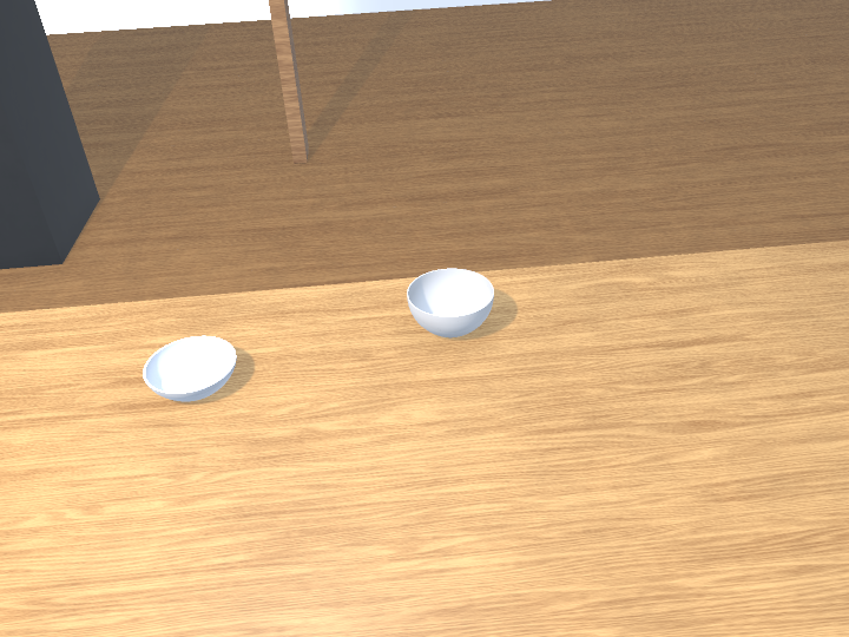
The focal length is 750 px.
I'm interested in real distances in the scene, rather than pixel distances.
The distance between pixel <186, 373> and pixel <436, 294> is 28.3 centimetres.
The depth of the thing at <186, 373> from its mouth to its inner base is 1.9 centimetres.
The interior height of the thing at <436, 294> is 4.1 centimetres.
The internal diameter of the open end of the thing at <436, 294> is 9.1 centimetres.
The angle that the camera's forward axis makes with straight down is 54 deg.
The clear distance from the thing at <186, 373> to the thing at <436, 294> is 18.6 centimetres.
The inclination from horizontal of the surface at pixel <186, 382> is 0 deg.
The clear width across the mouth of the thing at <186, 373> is 8.7 centimetres.
